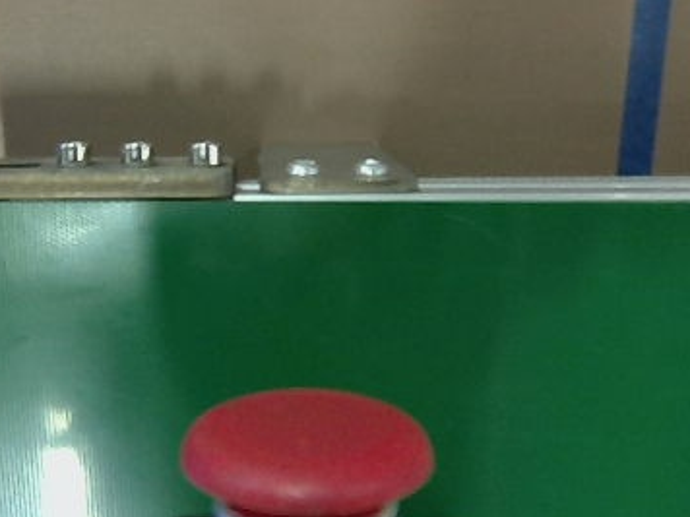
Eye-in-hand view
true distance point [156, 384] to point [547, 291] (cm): 8.8
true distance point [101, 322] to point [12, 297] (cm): 2.0
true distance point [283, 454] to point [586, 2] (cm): 16.5
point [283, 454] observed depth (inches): 5.9
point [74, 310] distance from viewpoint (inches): 7.6
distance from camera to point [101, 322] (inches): 7.6
